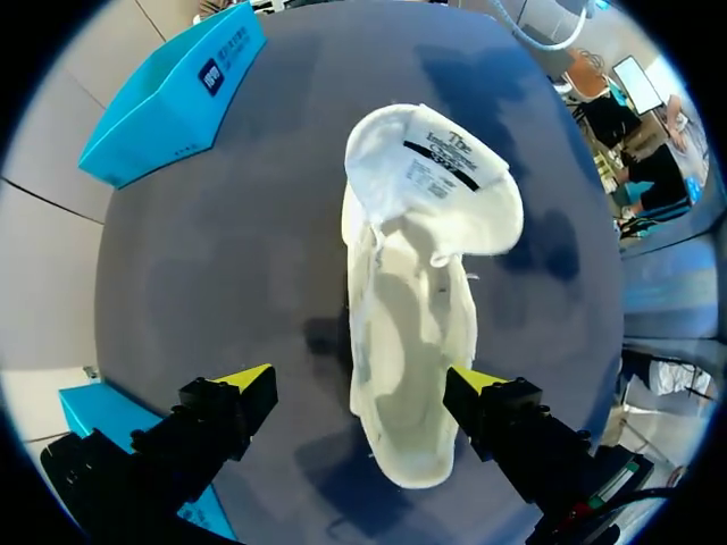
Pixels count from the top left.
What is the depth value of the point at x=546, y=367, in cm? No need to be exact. 21 centimeters.
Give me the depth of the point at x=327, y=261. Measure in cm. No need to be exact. 24 centimeters.
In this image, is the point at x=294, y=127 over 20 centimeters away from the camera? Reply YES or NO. YES.
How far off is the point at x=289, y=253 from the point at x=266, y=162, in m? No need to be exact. 0.13 meters.
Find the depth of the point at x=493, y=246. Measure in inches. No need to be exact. 4 inches.
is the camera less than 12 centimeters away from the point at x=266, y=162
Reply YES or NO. NO.
